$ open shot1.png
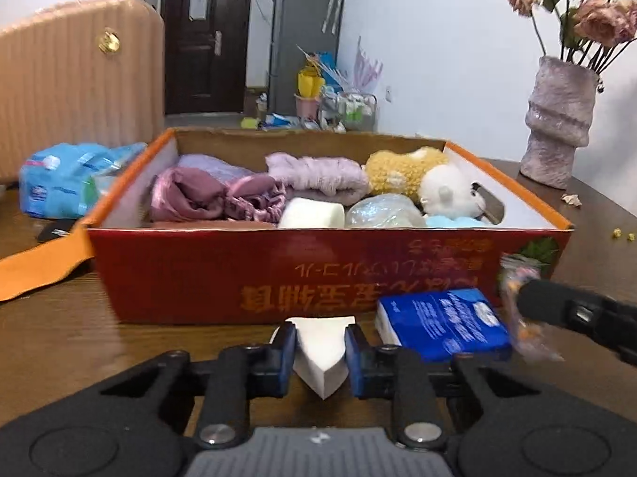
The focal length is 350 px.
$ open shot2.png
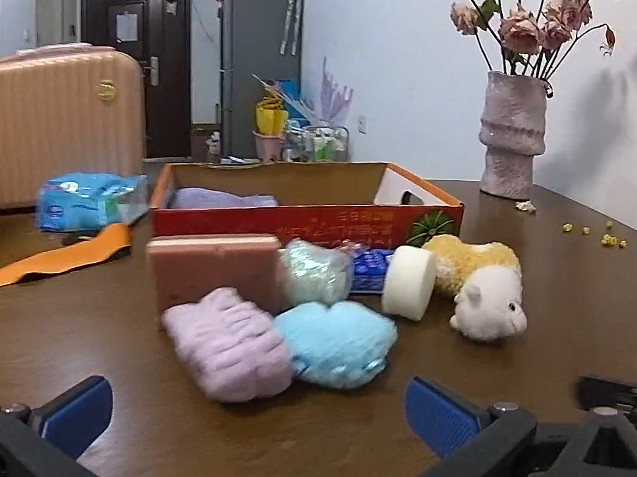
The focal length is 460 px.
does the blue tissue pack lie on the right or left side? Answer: Left
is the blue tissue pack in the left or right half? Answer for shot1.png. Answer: Right
